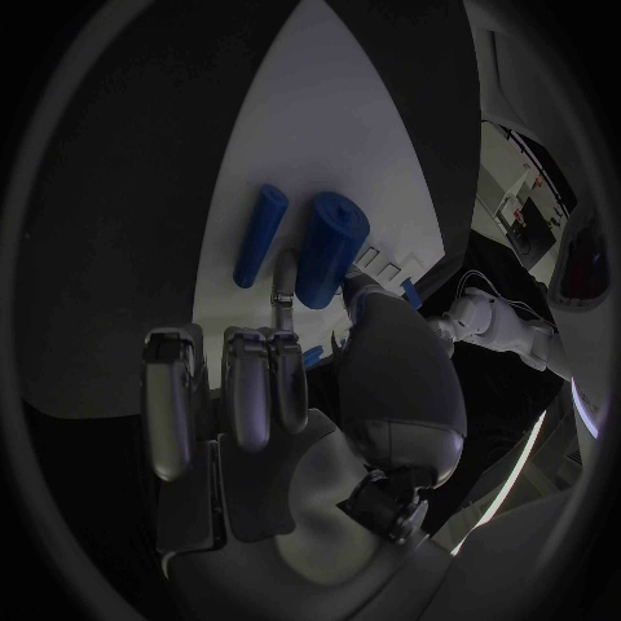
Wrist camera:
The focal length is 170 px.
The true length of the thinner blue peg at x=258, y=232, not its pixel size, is 47 millimeters.
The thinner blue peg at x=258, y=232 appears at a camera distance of 75 millimeters.
